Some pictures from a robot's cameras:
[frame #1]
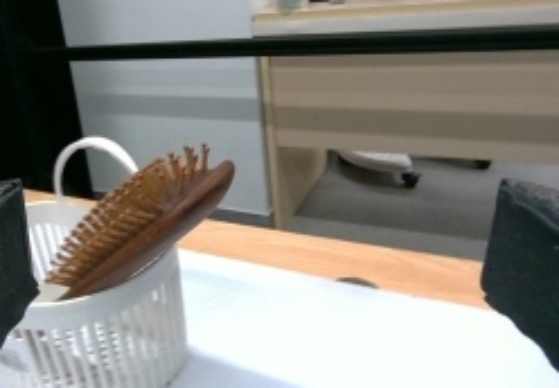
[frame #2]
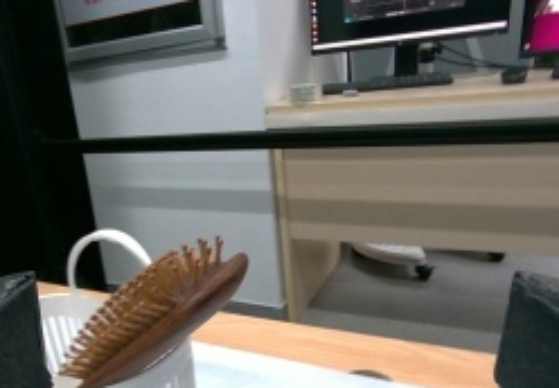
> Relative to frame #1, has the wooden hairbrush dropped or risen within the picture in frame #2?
Dropped
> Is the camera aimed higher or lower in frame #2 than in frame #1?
Higher
